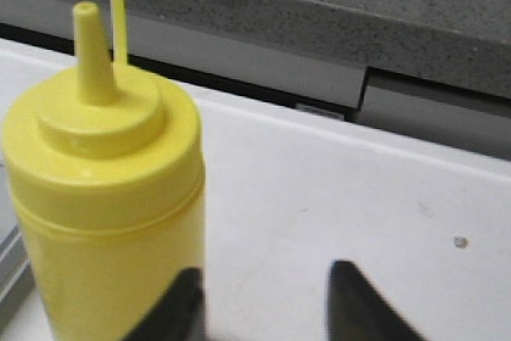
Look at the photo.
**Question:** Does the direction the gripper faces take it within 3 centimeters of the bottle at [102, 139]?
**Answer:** No

